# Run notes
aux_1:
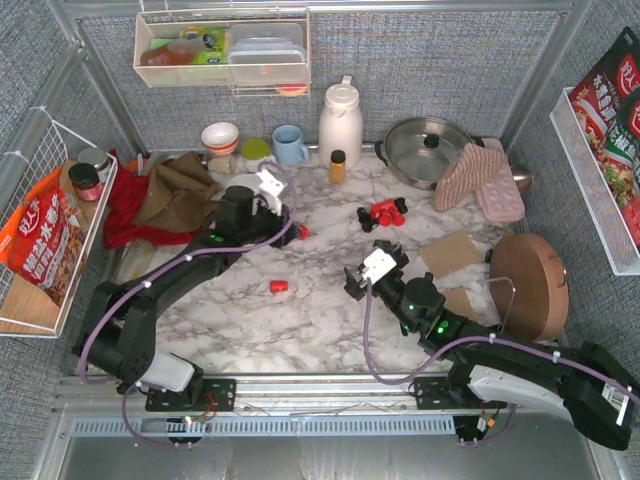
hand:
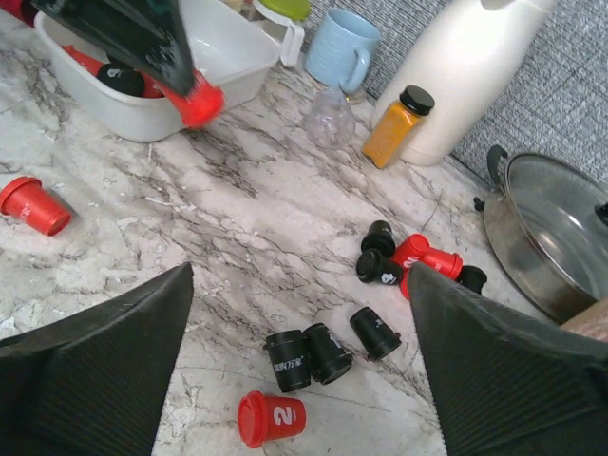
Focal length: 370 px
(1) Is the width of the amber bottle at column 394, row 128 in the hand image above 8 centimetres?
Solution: no
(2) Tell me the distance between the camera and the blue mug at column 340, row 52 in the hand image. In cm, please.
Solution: 53.7 centimetres
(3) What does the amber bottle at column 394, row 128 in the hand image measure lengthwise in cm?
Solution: 11.0 centimetres
